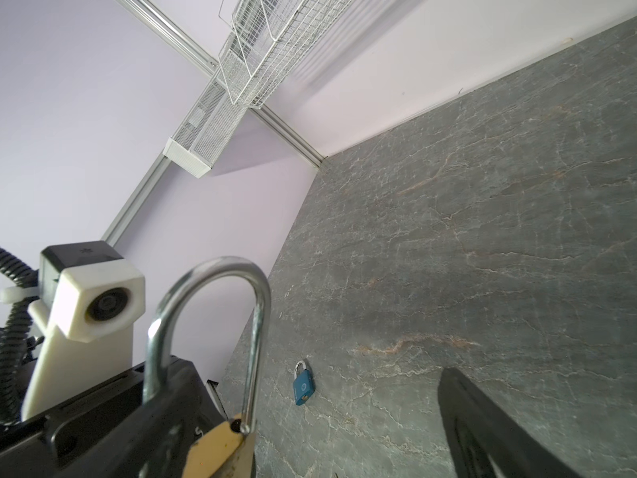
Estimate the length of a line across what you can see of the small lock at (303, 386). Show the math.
Physical span: about 6.8 cm
Edge pixels: (300, 360), (305, 401)
Span in the image = sqrt((305 - 300)^2 + (401 - 360)^2) = 41 px
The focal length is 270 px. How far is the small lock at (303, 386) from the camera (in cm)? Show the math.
Distance from the camera = focal length * physical span / span in the image = 270 * 6.8 / 41 = 44.8 cm
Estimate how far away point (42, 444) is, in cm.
13.0
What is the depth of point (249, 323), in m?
0.74
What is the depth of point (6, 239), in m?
0.55
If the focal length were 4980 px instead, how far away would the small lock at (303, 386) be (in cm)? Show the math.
Distance from the camera = focal length * physical span / span in the image = 4980 * 6.8 / 41 = 826.0 cm
